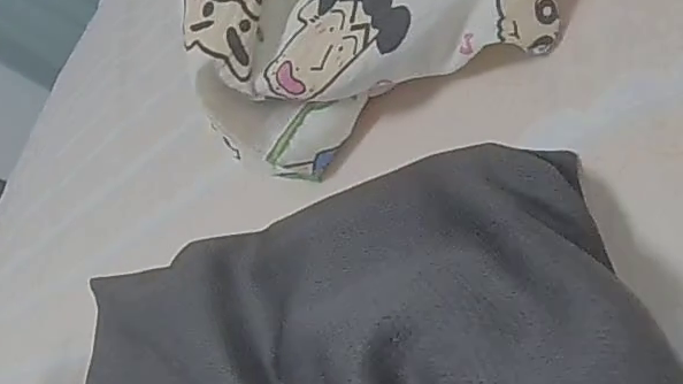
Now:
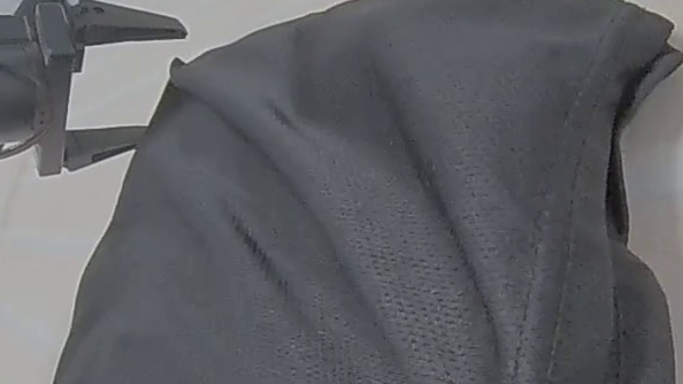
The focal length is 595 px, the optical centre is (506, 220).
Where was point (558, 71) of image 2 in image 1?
[448, 306]
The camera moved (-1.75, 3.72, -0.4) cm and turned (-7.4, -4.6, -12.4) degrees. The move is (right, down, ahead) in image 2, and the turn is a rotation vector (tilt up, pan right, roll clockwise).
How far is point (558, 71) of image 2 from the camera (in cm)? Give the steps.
In image 1: (448, 306)
Lens distortion: small
Without the rotation = (448, 306) rotated by (7.4, 4.6, 12.4) degrees = (487, 220)
Shift in y = 220 - 71 = 149 px
Pixels from centre = 220 - 220 = 0 px
Depth = (focal length * move down - pixels from centre * move ahead) / shift = (595 * 3.72 - 0 * (-0.4)) / 149 = (2213.4 - 0) / 149 = 2213.4 / 149 = 14.9 cm
